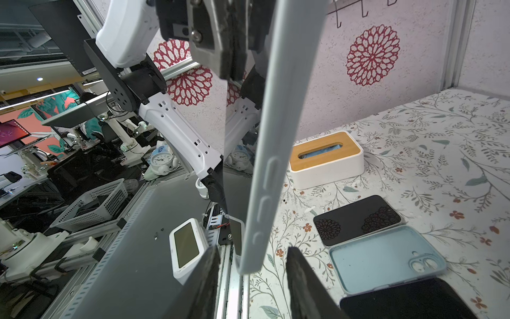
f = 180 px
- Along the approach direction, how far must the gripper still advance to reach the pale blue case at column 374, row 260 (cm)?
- 13 centimeters.
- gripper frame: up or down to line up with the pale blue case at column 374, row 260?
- Down.
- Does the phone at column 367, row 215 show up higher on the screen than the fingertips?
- Yes.
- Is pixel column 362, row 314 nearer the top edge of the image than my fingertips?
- No.
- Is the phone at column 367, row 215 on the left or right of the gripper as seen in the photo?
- Right.
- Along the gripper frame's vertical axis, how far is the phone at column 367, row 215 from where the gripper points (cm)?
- 17 centimeters down.
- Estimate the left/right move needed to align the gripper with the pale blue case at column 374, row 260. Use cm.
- 20 centimeters right.
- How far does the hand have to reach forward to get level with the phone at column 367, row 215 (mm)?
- 208 millimeters.
